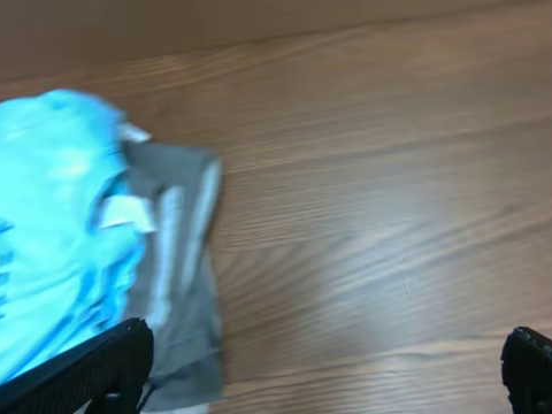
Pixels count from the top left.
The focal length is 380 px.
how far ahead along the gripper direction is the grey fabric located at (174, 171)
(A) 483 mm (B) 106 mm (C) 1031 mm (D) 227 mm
(D)
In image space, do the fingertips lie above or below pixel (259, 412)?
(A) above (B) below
(A)
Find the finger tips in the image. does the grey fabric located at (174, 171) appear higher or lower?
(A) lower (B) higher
(B)
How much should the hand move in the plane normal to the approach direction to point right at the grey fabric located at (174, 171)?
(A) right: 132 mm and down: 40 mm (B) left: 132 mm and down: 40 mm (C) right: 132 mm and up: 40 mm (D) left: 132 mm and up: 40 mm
(B)
